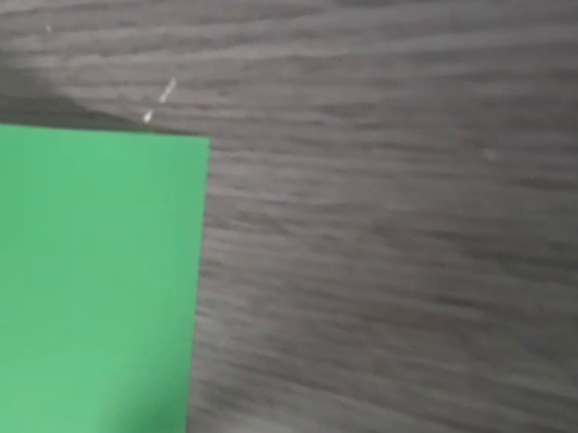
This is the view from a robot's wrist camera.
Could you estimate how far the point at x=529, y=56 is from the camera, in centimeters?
The depth is 8.1 centimetres.
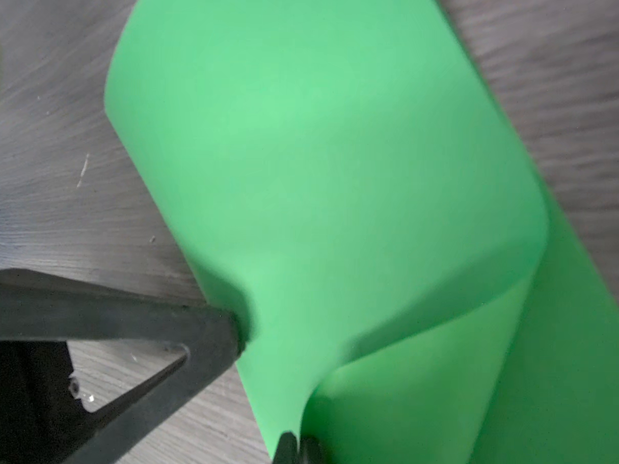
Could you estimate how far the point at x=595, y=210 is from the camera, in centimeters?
The depth is 5.9 centimetres.
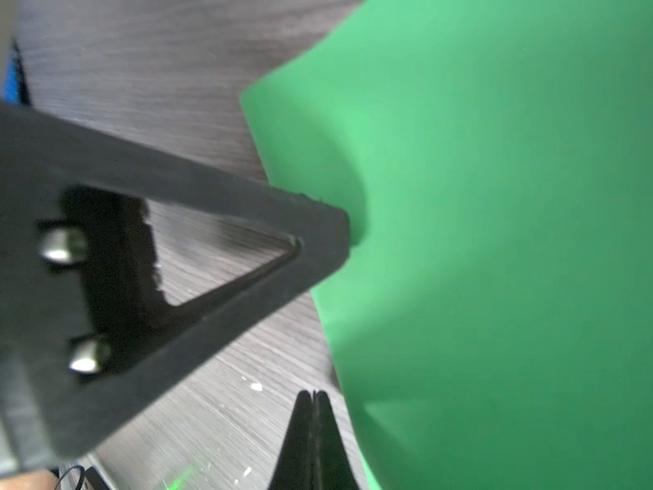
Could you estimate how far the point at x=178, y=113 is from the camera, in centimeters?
The depth is 11.2 centimetres.
